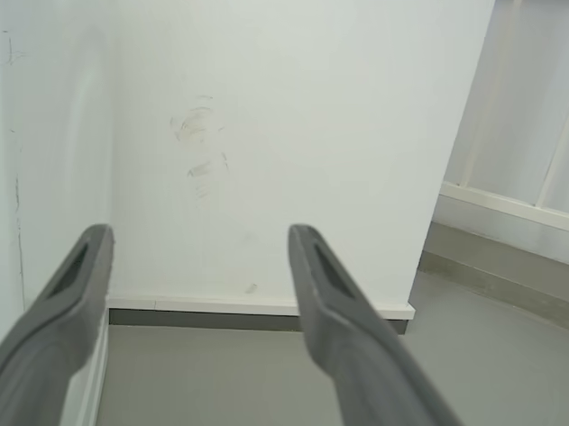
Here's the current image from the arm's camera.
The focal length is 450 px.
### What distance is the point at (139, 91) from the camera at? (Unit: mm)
815 millimetres

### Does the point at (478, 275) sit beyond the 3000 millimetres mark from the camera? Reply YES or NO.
NO

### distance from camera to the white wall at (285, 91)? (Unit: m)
0.876 metres

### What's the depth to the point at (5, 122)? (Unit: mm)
217 millimetres

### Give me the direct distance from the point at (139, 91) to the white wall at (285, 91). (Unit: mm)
282 millimetres

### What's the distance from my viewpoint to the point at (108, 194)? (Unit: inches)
27.8 inches

